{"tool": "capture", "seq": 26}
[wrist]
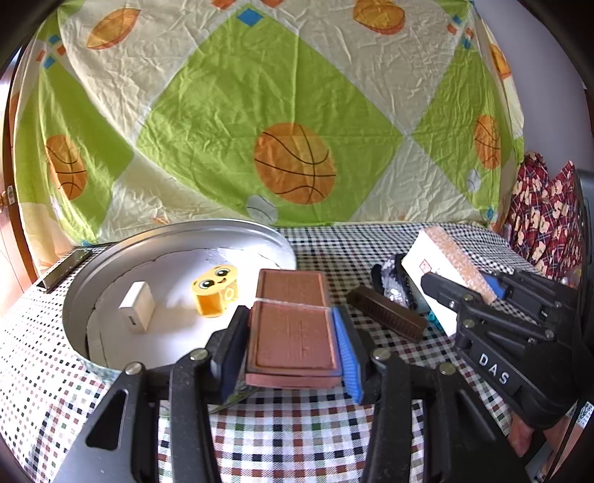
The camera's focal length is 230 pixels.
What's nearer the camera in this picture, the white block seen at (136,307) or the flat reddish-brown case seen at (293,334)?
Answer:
I'd say the flat reddish-brown case.
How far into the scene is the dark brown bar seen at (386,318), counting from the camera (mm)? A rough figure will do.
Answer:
Roughly 216 millimetres.
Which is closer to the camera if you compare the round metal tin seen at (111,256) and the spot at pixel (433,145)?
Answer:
The closer one is the round metal tin seen at (111,256).
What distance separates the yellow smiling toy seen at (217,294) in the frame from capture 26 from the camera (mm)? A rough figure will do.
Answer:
220 millimetres or so.
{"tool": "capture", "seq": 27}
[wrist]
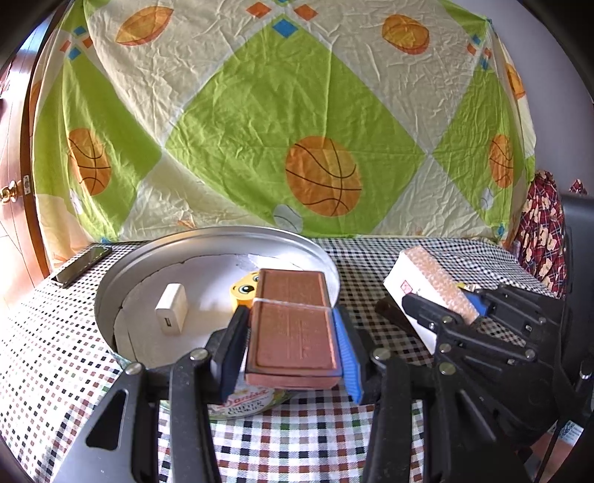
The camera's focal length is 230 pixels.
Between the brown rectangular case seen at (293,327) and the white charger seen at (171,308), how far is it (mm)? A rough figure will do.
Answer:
Just about 147 millimetres.
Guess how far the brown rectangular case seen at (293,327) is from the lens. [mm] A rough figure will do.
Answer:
About 106 millimetres.
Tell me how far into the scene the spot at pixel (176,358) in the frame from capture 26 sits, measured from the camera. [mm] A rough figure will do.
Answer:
Estimated at 174 millimetres.
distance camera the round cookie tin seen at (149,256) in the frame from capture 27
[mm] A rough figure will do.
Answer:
Its depth is about 281 millimetres.
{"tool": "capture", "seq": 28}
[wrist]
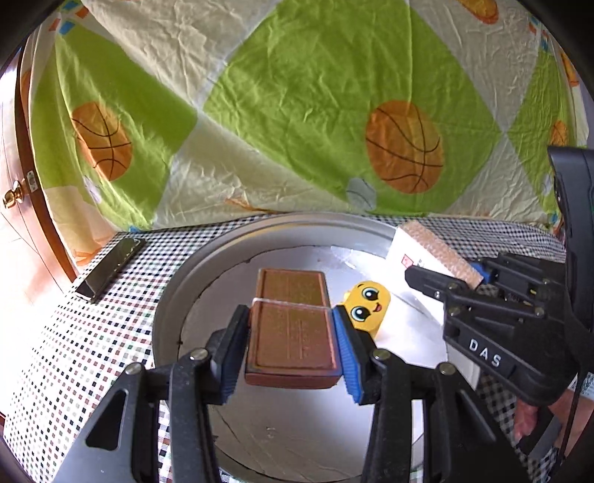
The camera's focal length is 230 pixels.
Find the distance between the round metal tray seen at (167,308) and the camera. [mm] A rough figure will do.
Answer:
172 millimetres.
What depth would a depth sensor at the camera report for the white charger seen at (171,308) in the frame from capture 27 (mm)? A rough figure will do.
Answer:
The white charger seen at (171,308) in the frame from capture 27 sits about 194 millimetres away.
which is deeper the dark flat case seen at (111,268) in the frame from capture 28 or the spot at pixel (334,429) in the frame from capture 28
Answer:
It would be the dark flat case seen at (111,268) in the frame from capture 28.
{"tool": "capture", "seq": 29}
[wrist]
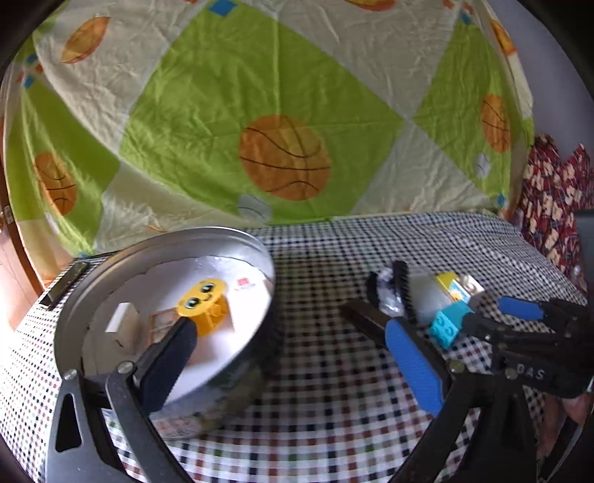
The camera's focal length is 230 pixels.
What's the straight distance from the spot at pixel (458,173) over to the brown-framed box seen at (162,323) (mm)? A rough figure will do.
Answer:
Just about 616 millimetres.
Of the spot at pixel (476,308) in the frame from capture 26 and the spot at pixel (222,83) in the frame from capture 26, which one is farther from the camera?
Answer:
Farther: the spot at pixel (222,83) in the frame from capture 26
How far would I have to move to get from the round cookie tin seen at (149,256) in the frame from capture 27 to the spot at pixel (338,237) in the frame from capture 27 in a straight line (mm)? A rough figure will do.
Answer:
Best guess: 376 millimetres.
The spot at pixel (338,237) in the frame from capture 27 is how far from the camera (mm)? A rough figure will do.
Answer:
Estimated at 491 millimetres.
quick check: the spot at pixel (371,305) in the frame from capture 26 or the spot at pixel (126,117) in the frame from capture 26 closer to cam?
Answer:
The nearer one is the spot at pixel (371,305) in the frame from capture 26.
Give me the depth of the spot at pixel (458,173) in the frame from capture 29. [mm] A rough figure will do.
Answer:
Roughly 395 millimetres.
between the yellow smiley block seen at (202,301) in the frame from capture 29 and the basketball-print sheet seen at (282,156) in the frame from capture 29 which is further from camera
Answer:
It's the basketball-print sheet.
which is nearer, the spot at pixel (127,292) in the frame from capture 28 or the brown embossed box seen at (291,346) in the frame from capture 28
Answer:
The brown embossed box seen at (291,346) in the frame from capture 28 is in front.
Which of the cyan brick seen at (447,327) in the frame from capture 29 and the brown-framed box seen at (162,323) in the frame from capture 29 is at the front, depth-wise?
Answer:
The closer one is the cyan brick.
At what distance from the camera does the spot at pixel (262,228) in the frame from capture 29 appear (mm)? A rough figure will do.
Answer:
Its depth is about 441 millimetres.
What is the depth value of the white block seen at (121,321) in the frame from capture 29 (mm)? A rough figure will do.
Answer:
Somewhere near 179 millimetres.
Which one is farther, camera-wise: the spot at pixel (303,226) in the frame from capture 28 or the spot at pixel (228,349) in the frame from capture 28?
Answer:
The spot at pixel (303,226) in the frame from capture 28 sits farther back.
